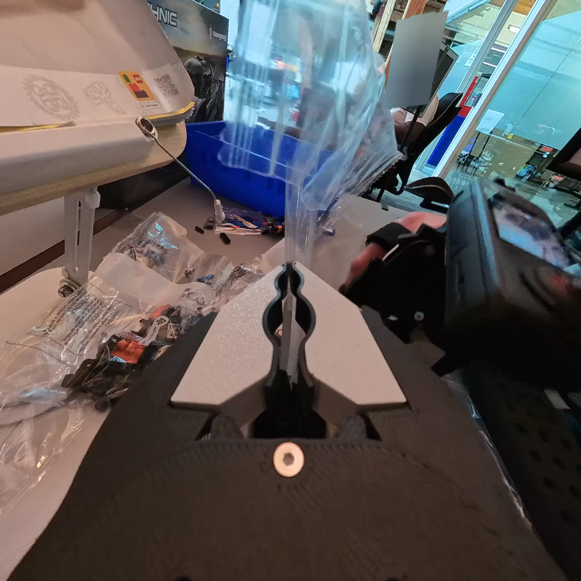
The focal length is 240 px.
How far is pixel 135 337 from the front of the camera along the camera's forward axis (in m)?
0.221

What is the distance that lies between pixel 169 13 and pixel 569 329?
552mm

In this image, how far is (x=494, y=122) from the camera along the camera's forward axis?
3251mm

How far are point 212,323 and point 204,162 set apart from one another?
0.475 meters

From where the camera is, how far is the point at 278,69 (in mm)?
119

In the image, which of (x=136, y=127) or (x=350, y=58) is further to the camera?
(x=136, y=127)

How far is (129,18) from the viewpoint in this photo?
0.157 metres

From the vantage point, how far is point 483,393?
0.875 feet

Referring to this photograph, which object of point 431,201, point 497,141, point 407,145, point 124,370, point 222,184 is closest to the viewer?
point 124,370

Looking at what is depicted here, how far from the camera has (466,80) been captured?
12.356 feet

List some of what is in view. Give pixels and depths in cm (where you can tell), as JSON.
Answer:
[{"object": "open instruction booklet", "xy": [78, 88], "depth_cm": 12.8}, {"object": "blue bin", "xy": [251, 176], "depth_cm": 43.8}, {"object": "white stand", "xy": [78, 239], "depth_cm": 19.5}, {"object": "empty clear plastic bag", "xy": [309, 126]}]

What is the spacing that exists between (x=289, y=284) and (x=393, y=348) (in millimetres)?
64

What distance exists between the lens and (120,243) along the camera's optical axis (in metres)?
0.266

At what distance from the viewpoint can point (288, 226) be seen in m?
0.136

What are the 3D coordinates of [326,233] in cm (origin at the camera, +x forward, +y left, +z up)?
(44.4, -6.6, 10.3)

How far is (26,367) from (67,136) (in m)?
0.171

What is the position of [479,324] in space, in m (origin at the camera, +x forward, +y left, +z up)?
(0.074, -0.058, -0.010)

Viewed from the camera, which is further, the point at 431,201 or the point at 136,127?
the point at 431,201
